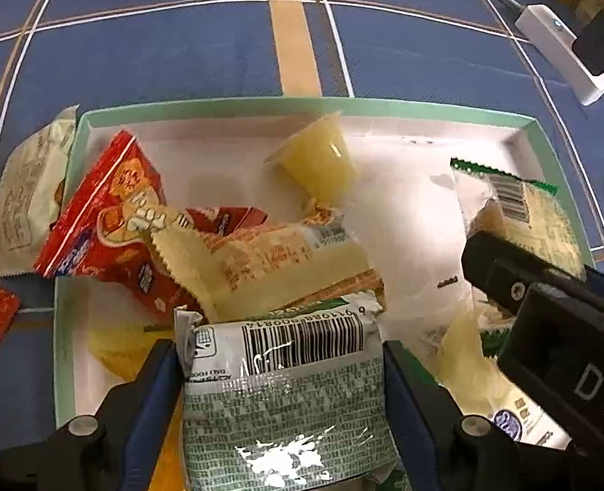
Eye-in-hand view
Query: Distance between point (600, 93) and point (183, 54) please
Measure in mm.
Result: Approximately 399 mm.
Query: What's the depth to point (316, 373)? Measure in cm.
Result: 10.2 cm, roughly.
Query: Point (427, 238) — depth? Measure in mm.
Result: 226 mm, roughly.
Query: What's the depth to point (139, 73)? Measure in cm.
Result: That's 23.6 cm.
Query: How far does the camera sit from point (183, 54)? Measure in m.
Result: The depth is 0.247 m.
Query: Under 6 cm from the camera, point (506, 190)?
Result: no
